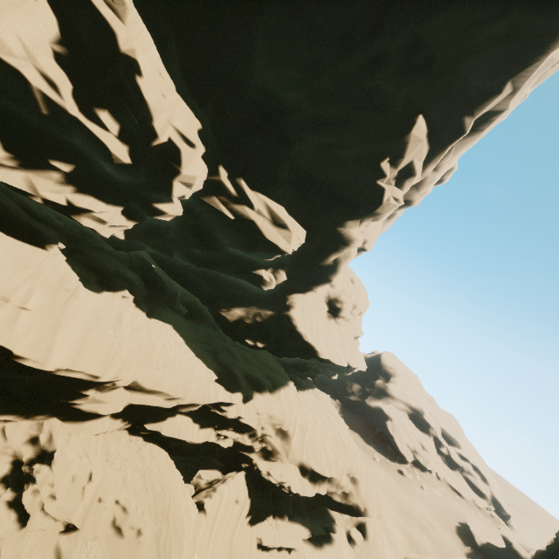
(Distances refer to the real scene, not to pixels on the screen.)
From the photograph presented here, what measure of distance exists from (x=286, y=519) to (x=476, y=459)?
72.9 m

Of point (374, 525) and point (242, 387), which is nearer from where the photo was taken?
point (242, 387)

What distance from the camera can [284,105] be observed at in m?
16.1

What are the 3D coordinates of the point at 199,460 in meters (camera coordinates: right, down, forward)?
(-6.59, 14.95, 23.06)

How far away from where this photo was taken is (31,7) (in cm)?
664

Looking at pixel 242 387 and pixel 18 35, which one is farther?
pixel 242 387

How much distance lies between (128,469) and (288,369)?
96.0 feet

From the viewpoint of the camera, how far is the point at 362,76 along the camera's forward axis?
49.3 ft

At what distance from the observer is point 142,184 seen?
459 inches

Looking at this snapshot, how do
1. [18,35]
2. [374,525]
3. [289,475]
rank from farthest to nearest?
[374,525], [289,475], [18,35]

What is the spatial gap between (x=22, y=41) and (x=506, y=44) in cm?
2121

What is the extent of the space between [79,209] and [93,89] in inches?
162

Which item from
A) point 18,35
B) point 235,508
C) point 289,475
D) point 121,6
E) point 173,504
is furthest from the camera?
point 289,475

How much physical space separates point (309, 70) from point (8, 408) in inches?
790

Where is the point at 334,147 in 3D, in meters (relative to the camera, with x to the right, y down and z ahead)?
(3.41, -8.26, 17.45)

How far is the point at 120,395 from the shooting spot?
41.2 feet

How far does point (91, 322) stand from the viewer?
11.5 meters

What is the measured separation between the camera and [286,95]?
15.9m

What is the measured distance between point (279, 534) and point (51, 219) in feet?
80.0

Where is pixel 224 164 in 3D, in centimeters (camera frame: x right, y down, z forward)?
(-290, -600, 1459)

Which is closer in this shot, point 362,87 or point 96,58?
point 96,58

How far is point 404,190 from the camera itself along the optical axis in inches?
831

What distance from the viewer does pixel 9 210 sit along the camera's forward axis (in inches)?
391
